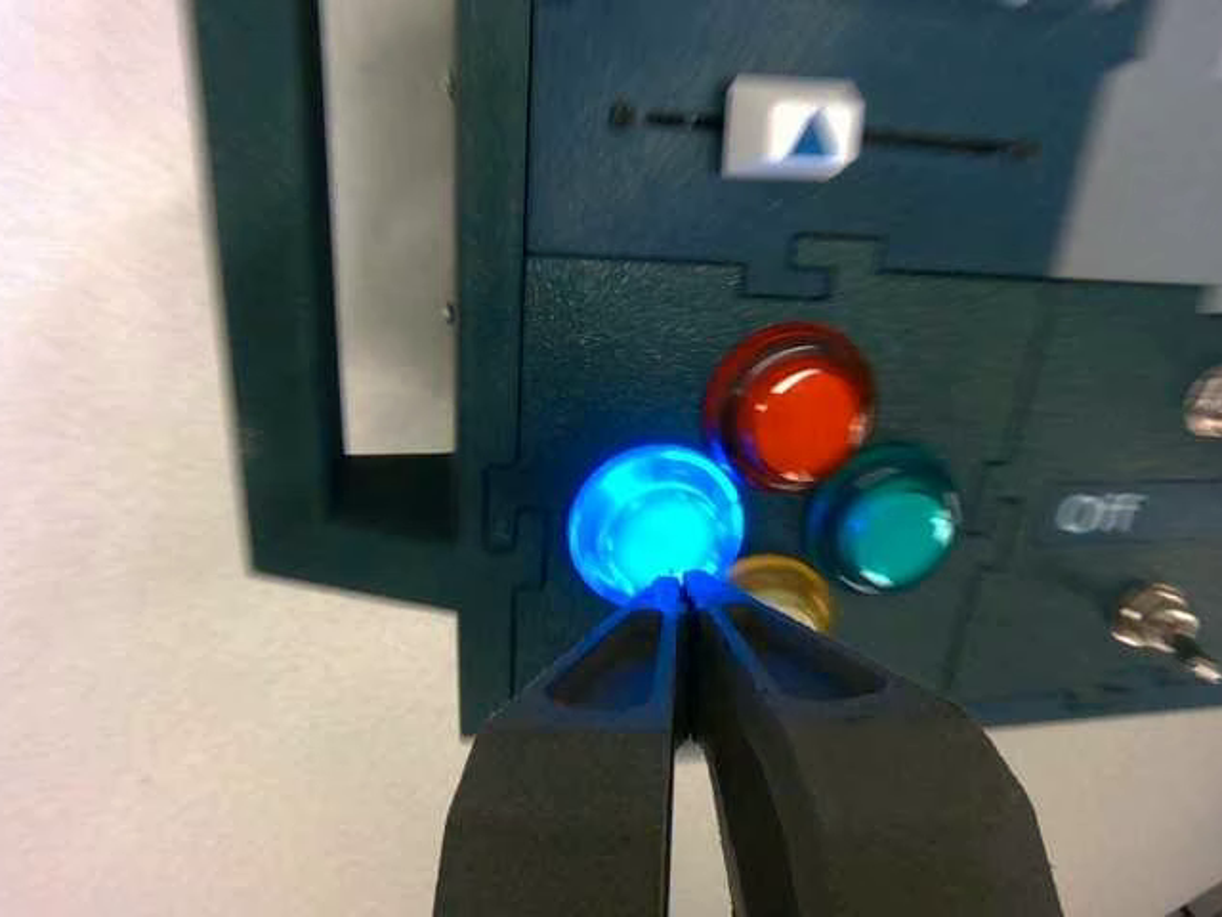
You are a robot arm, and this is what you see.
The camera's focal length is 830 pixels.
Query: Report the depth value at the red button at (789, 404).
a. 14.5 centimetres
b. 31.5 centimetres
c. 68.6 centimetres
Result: a
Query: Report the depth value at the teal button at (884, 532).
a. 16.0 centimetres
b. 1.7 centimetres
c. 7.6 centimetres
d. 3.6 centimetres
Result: a
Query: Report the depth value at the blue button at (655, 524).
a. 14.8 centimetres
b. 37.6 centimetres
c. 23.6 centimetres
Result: a
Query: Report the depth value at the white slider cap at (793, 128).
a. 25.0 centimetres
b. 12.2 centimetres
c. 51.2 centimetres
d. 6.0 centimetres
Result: b
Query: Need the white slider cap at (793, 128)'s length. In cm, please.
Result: 2.1 centimetres
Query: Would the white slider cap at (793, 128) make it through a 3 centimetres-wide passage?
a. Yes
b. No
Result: a
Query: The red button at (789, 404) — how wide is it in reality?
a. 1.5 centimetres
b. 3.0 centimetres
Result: b
